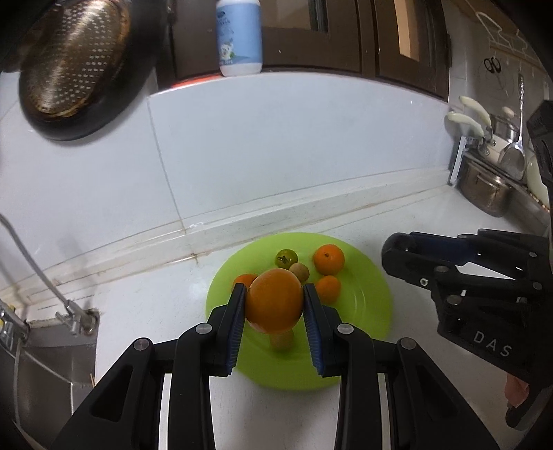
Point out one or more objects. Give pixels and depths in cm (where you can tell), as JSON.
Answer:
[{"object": "pan", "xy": [76, 62]}, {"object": "green fruit", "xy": [286, 258], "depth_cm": 27.0}, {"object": "lime-green plate", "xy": [370, 301], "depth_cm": 22.4}]

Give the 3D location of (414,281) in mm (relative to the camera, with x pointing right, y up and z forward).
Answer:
(79, -26, 99)

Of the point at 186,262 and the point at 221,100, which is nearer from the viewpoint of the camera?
the point at 221,100

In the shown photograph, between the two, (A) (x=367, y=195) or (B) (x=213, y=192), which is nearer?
(B) (x=213, y=192)

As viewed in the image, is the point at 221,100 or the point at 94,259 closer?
the point at 221,100

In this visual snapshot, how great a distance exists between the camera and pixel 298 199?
34.4 centimetres

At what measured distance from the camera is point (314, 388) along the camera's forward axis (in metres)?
0.165

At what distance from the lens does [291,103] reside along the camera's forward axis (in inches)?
9.74

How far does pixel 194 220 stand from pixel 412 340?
11.95 inches

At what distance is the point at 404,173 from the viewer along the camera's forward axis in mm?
401

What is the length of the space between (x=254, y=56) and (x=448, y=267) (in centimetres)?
29.7

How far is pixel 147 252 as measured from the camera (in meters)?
0.288

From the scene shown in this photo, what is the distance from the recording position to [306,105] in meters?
0.255

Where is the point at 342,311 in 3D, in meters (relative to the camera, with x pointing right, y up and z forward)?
(0.080, -0.088, 0.227)

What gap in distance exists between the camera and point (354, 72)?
0.971ft

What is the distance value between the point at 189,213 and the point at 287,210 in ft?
0.499

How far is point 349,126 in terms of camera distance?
0.971 ft

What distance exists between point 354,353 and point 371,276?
21.0 cm
